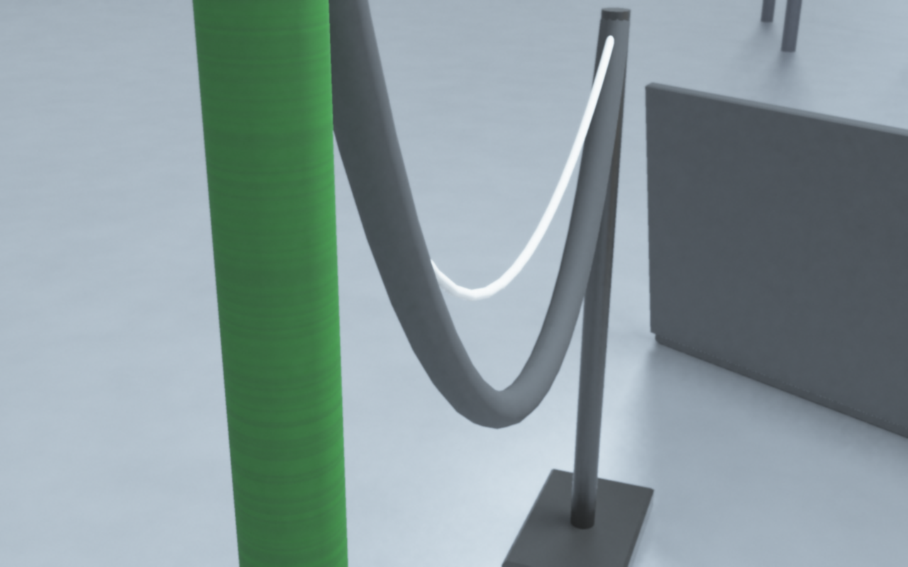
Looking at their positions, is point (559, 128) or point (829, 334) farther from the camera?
point (559, 128)

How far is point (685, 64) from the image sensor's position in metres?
1.87

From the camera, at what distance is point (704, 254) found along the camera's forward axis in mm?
738

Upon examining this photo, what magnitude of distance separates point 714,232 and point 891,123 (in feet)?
2.90

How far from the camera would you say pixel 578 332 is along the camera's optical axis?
0.83m

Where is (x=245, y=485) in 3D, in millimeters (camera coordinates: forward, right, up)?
(212, -42, -41)

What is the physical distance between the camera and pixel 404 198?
0.24 metres

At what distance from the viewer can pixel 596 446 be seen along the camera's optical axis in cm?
54.4

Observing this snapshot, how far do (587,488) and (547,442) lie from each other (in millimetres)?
121

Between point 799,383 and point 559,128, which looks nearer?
point 799,383

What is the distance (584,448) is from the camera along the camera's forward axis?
0.54m

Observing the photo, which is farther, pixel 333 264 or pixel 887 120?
pixel 887 120

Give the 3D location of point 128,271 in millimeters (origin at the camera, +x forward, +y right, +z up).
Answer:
(938, -289, 11)

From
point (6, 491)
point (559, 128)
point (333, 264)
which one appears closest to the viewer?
point (333, 264)

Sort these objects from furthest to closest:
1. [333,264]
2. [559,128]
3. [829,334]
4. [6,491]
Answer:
[559,128] > [829,334] > [6,491] > [333,264]

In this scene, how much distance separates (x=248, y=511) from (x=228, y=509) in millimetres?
406

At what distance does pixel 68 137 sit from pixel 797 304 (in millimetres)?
1006

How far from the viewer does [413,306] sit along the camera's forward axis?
0.27 m

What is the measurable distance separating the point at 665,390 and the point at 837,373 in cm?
11.4

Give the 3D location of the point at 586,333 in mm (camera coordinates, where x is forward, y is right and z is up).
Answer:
(521, 65, -25)

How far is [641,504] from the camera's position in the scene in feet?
1.92

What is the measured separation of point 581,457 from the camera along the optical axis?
0.55 metres

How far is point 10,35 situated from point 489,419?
79.65 inches
